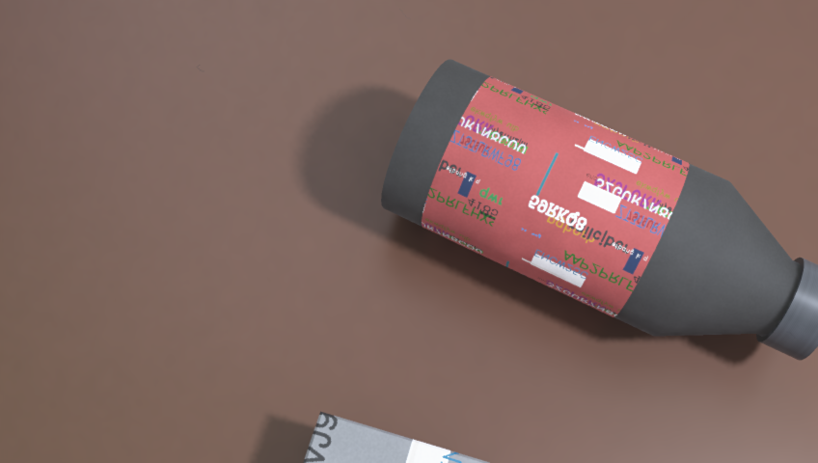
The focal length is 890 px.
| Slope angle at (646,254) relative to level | 38 degrees |
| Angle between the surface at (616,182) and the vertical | 85 degrees |
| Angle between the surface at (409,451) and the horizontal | 0 degrees |
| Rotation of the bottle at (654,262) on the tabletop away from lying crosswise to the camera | 27 degrees |
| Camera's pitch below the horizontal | 65 degrees |
